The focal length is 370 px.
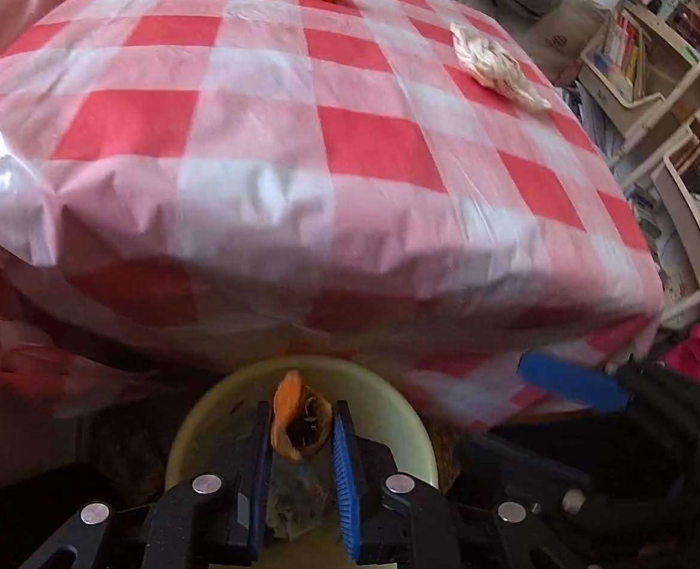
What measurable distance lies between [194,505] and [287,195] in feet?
0.340

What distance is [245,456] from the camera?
0.268 ft

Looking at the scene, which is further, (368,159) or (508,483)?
(368,159)

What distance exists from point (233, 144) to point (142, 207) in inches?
1.71

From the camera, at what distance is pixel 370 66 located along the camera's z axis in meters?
0.207

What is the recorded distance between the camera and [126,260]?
0.127 m

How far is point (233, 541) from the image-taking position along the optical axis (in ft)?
0.189

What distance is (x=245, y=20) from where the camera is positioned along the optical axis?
0.655 feet

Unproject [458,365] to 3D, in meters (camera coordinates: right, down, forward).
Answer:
(0.095, 0.068, 0.306)

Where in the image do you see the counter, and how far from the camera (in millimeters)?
[302, 128], 152 millimeters

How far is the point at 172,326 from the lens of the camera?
17.7 centimetres

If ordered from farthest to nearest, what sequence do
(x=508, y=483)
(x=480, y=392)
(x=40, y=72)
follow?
(x=480, y=392), (x=40, y=72), (x=508, y=483)

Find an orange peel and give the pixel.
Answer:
(295,421)

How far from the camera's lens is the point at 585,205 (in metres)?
0.218

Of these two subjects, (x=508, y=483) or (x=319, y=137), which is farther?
(x=319, y=137)

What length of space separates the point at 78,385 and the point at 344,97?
231 millimetres

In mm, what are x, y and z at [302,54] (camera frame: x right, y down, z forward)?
(-24, -139, 191)

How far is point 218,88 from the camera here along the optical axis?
0.151 meters

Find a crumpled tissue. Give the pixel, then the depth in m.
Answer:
(493, 65), 0.221 m

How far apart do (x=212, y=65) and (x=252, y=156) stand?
7.9 centimetres
